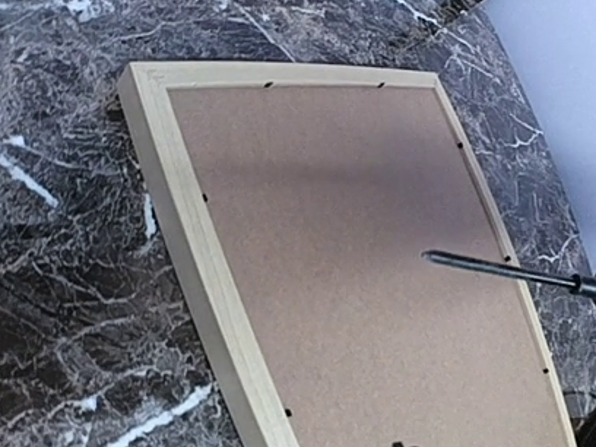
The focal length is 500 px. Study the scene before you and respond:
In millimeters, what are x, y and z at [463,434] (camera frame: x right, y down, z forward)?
(127, 161, 346)

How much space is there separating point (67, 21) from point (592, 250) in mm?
823

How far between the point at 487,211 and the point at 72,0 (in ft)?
1.332

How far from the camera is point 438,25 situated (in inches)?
24.37

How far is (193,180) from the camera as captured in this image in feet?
0.873

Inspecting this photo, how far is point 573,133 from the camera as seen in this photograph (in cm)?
76.8

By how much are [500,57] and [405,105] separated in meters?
0.407

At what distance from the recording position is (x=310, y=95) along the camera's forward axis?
1.186 feet

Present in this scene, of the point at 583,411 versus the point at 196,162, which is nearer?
the point at 196,162

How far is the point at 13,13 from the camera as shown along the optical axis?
0.821 feet

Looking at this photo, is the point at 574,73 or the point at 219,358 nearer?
the point at 219,358

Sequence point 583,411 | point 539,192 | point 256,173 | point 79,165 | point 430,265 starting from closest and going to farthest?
point 79,165 → point 256,173 → point 430,265 → point 583,411 → point 539,192

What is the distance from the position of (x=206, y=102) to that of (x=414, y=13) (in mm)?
397

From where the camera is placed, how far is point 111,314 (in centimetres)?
23.9

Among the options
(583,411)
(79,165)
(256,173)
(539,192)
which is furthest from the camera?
(539,192)

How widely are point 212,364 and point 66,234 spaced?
0.336 feet

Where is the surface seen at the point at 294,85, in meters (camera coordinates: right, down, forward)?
(-0.002, -0.099, 0.351)

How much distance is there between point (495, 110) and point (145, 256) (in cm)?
54.3

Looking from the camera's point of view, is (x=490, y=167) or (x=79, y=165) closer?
(x=79, y=165)

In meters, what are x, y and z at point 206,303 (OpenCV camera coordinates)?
(-0.047, 0.041, 0.253)

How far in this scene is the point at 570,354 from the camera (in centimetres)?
55.4

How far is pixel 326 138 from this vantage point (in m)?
0.355

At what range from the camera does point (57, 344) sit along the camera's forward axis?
216 mm
